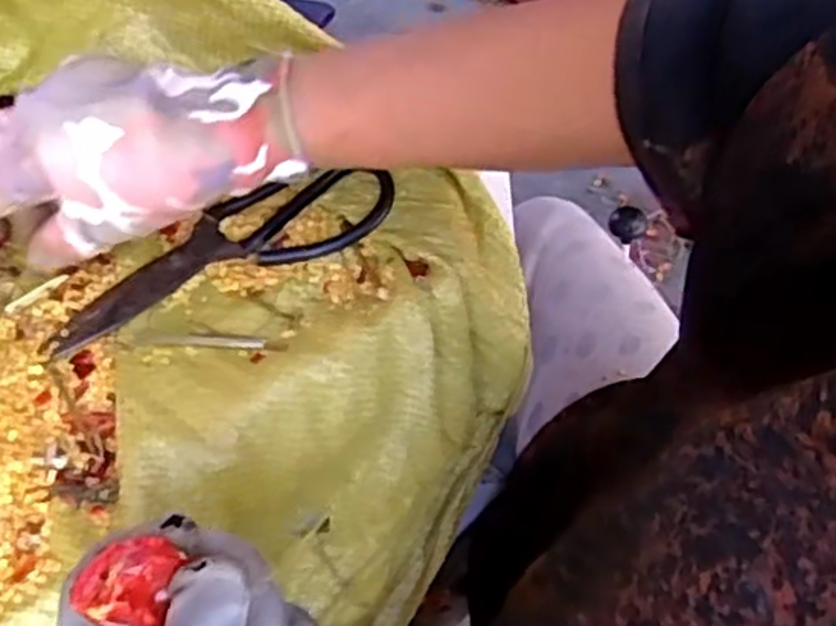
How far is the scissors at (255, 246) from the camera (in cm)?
46.5
